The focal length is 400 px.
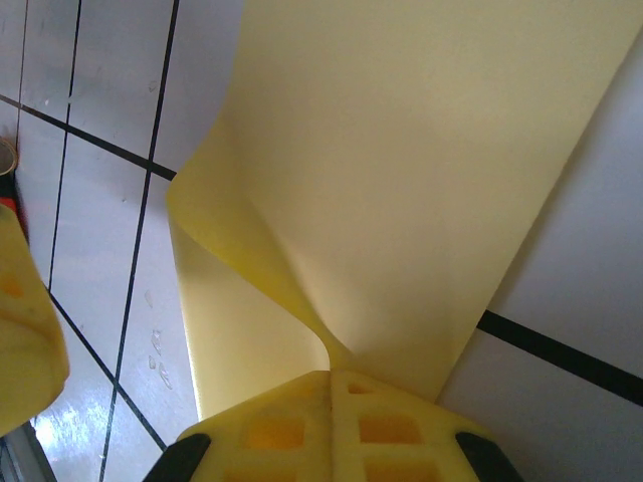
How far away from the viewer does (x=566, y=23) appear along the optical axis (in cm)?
6.5

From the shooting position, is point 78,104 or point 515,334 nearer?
point 515,334

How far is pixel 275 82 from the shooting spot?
0.358 feet

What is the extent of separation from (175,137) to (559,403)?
0.450 feet

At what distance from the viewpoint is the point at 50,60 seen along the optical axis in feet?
0.760

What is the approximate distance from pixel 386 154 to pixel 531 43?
33 millimetres

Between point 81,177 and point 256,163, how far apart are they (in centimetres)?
13.7

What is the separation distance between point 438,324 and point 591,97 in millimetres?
47

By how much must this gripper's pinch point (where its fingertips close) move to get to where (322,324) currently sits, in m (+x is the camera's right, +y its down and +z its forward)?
(-0.002, -0.015, 0.005)

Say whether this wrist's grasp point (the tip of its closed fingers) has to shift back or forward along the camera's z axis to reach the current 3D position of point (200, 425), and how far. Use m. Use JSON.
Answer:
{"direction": "back", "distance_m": 0.025}

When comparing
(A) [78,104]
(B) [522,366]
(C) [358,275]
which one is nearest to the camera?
(B) [522,366]

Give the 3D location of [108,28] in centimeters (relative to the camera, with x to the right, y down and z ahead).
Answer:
(-9.7, -9.9, 18.0)

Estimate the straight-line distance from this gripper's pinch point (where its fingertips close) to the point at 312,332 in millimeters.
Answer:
14

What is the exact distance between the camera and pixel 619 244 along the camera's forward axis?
0.198ft

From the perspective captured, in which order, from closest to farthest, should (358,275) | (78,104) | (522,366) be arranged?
(522,366), (358,275), (78,104)

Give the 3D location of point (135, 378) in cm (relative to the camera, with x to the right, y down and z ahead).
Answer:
(-7.8, 5.6, 16.5)

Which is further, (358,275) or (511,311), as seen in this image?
(358,275)

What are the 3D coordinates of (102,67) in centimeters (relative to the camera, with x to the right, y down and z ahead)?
(-10.2, -8.3, 18.3)

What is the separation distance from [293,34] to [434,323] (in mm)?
81

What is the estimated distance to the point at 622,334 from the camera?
6.0 cm

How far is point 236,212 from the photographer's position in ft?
0.382

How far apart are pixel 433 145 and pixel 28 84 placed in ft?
0.969

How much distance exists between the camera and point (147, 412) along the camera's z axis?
0.522 ft

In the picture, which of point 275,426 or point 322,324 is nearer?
point 275,426

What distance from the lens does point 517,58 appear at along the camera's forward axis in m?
0.069

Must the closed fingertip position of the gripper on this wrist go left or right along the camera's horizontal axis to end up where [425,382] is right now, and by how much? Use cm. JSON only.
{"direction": "right", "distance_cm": 1.9}

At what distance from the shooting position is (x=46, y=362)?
0.069 metres
